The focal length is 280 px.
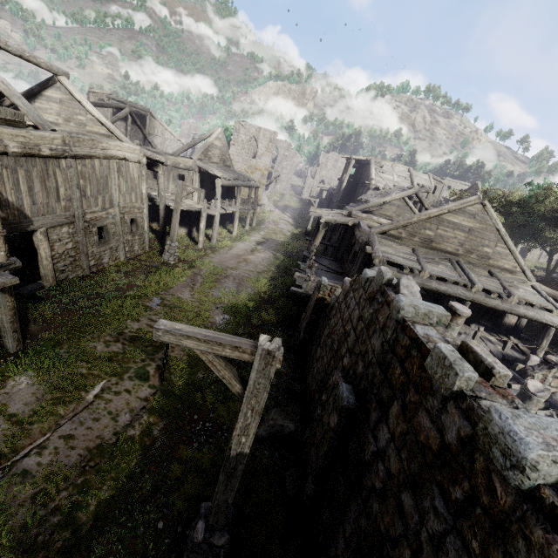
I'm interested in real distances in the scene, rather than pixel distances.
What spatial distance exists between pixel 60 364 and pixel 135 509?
448 centimetres

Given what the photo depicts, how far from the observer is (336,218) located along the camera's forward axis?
18719 millimetres

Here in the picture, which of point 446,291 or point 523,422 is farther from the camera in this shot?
point 446,291

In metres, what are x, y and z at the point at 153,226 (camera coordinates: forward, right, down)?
(23.27, -10.51, -4.40)

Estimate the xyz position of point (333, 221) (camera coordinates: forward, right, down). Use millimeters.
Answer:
(18375, 3589, -3761)

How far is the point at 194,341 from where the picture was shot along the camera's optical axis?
3334mm

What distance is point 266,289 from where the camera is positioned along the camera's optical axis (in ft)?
55.4

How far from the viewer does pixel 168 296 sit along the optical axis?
42.2 ft

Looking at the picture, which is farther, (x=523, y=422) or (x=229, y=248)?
(x=229, y=248)

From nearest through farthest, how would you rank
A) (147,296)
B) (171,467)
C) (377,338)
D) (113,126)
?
(377,338) < (171,467) < (147,296) < (113,126)

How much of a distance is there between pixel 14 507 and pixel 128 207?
13241 millimetres

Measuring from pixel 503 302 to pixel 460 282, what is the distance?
6.92ft

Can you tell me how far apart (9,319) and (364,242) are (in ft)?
45.7

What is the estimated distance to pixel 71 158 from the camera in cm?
1109

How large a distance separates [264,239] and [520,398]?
918 inches

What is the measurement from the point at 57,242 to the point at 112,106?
876 inches

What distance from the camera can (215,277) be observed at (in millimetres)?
16219

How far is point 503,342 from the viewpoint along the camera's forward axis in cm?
1434

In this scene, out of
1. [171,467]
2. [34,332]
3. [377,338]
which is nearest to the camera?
[377,338]

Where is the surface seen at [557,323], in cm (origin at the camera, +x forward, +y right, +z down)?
(1253, 1251, 202)

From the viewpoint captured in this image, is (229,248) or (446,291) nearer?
(446,291)

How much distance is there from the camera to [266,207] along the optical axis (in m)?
46.2

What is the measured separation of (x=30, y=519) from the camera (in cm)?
466
